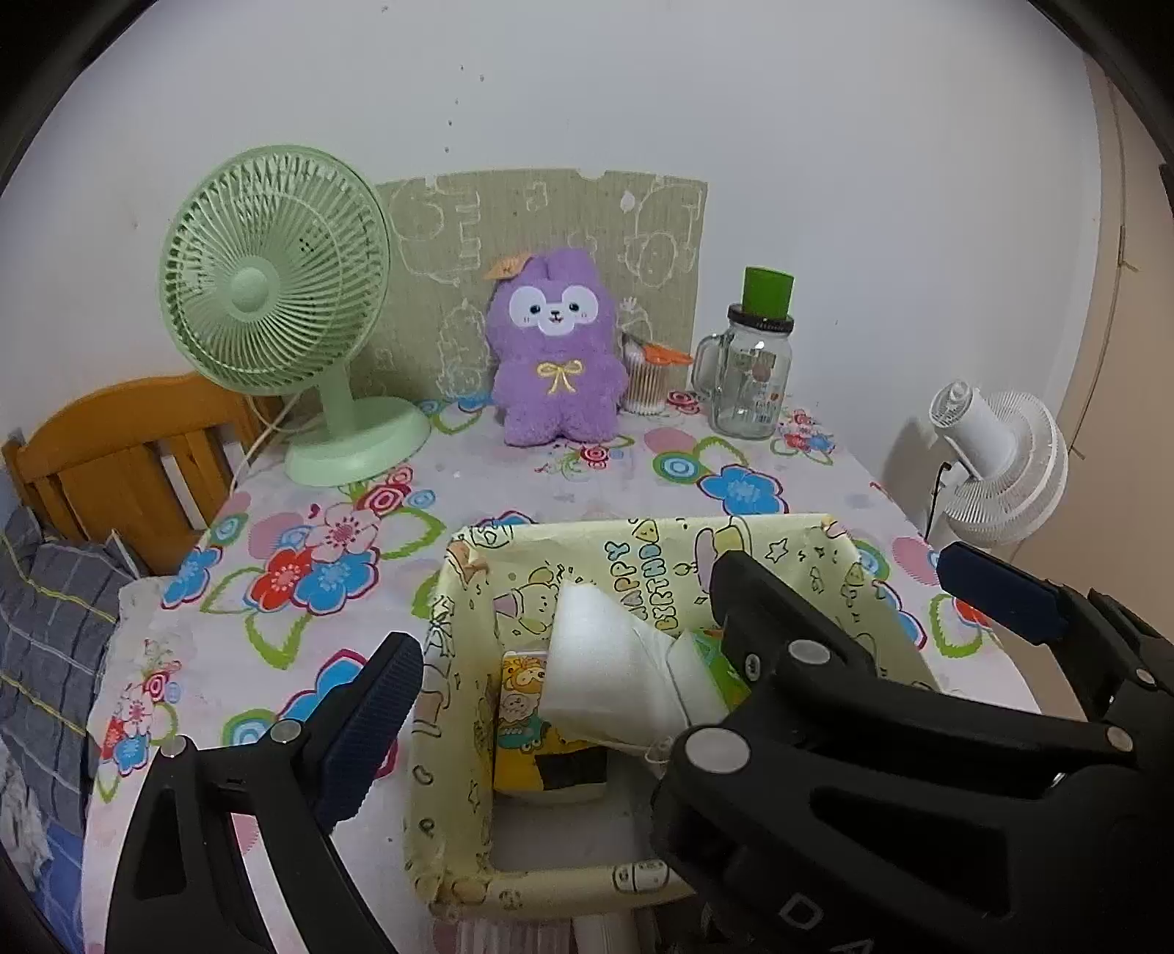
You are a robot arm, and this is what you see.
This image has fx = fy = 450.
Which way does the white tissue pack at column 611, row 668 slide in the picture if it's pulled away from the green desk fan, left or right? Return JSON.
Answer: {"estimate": "right"}
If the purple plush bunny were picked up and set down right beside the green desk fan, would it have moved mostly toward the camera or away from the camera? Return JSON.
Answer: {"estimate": "toward the camera"}
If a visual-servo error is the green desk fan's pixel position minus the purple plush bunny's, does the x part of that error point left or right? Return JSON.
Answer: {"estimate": "left"}
